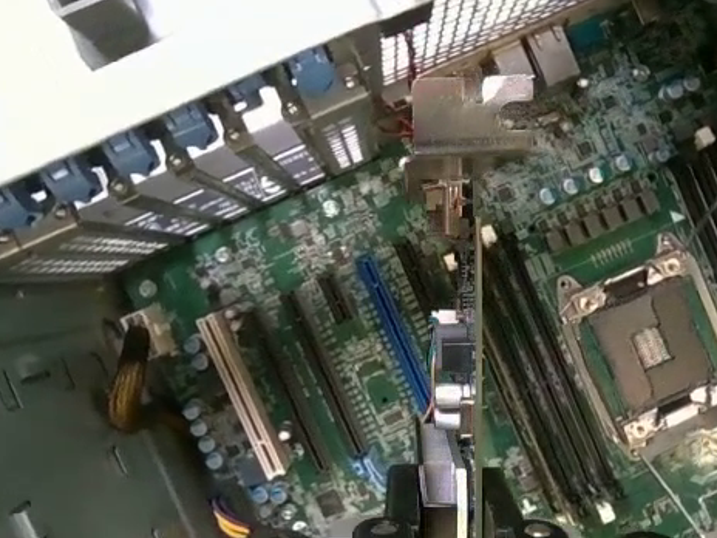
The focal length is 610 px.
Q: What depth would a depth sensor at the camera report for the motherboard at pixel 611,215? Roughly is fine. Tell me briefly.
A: Looks like 11 inches.
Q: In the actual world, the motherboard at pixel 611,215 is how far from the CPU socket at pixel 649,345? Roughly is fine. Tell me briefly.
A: approx 3 inches
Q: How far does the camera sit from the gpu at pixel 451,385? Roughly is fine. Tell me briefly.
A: The depth is 6 inches.
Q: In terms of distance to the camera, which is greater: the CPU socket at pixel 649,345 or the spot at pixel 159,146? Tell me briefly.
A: The CPU socket at pixel 649,345 sits farther back.
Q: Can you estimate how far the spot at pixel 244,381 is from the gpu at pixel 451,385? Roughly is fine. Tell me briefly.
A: Approximately 7 inches.
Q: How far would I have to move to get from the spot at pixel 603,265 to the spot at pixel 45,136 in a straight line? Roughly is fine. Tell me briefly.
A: approx 10 inches
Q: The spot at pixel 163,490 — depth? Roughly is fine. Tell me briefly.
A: Maybe 11 inches.
